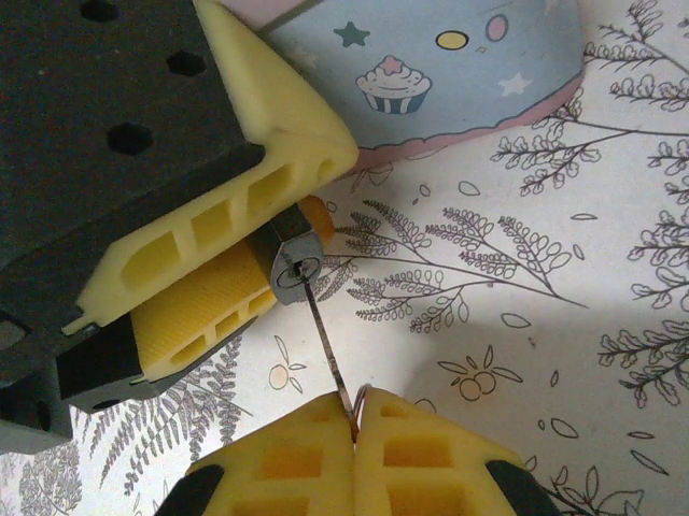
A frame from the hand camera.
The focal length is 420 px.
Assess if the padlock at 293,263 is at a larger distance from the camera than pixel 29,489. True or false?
false
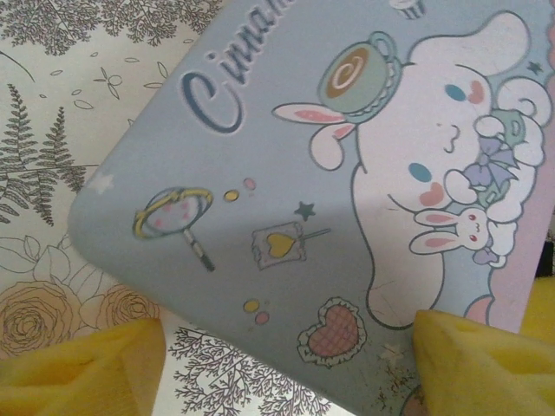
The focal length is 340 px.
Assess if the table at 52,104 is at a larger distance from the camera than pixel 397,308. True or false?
true
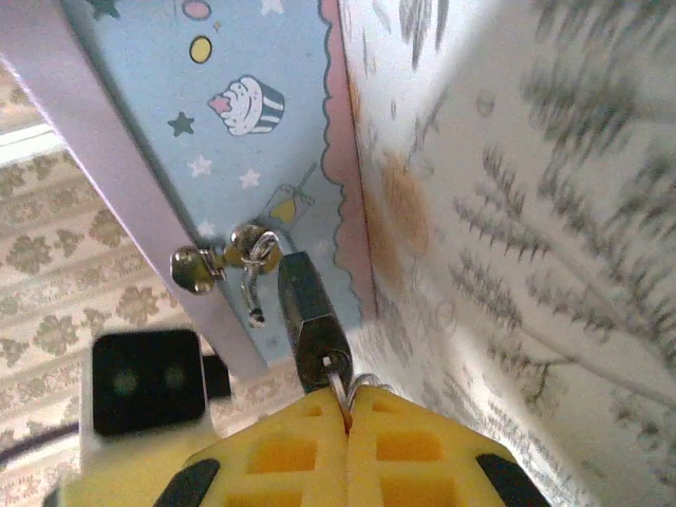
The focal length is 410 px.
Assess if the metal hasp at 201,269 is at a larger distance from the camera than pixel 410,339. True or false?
false
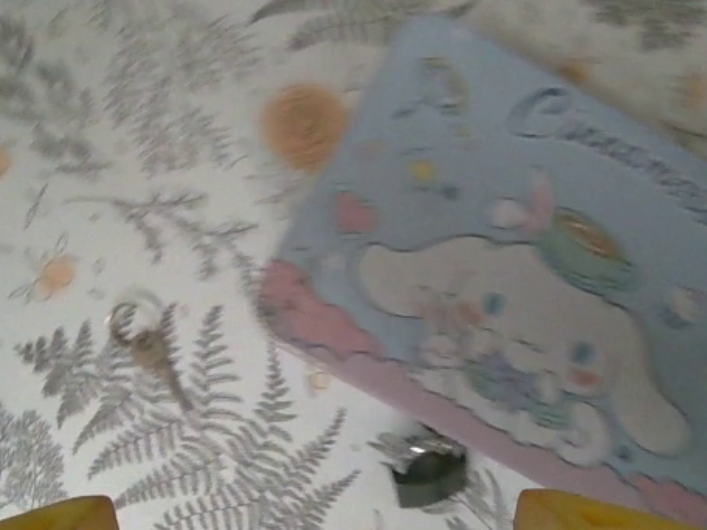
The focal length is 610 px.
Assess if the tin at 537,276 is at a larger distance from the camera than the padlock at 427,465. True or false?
false
